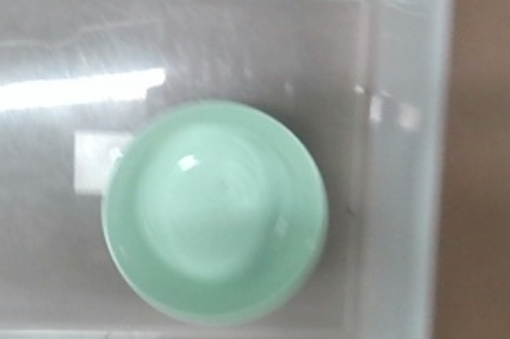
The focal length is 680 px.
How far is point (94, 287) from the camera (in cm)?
41.3
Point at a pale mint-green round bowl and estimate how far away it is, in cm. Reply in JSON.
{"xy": [217, 201], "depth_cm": 41.4}
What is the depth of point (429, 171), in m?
0.322
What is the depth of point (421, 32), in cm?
33.5
